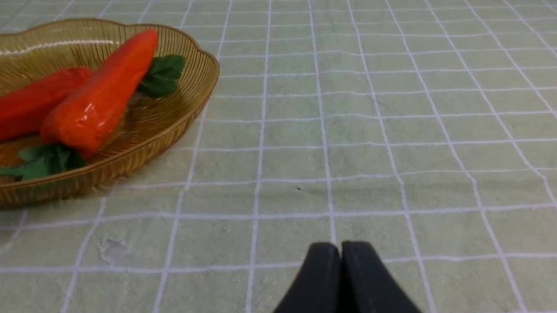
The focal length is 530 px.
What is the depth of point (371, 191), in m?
0.370
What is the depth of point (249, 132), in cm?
43.1
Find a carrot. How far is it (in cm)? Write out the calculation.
Location: (8, 117)
Endpoints: (6, 95), (23, 135)
Size in the image = sqrt((23 - 6)^2 + (135 - 95)^2) = 43 px
Real size: about 3.3 cm
Depth = focal length * real size / size in the image = 530 * 3.3 / 43 = 40.7 cm
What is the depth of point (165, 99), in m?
0.459
